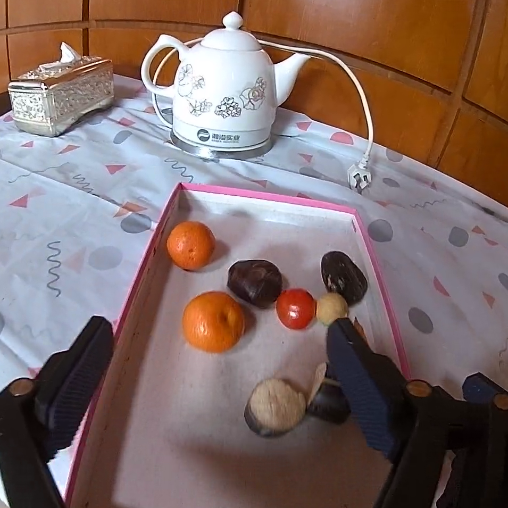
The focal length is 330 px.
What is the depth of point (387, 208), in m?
0.365
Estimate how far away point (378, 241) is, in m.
0.324
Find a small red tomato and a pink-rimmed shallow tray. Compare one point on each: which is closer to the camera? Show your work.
Small red tomato: pixel (294, 307), depth ~ 22.2 cm
Pink-rimmed shallow tray: pixel (169, 468), depth ~ 14.6 cm
Depths: 14.6 < 22.2
Closer to the camera: pink-rimmed shallow tray
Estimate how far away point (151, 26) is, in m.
0.554
